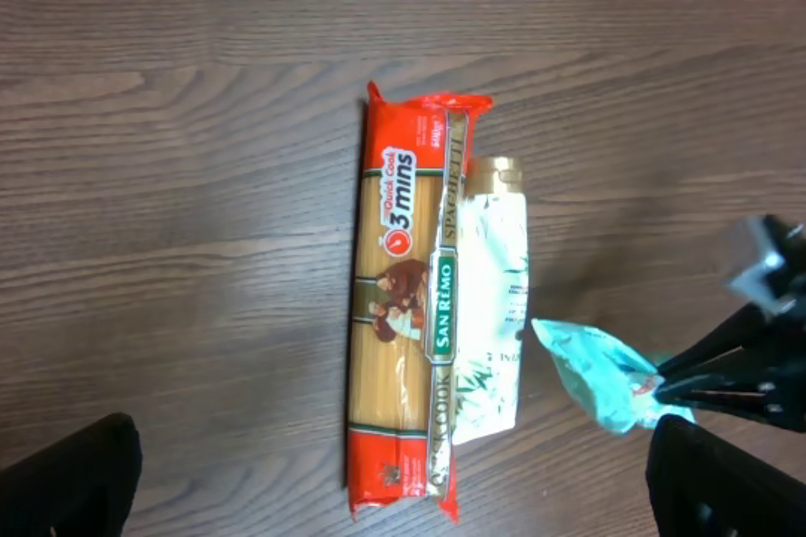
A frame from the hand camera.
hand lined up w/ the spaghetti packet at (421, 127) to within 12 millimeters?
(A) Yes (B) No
B
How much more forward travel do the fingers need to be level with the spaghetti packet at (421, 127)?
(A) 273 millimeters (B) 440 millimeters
A
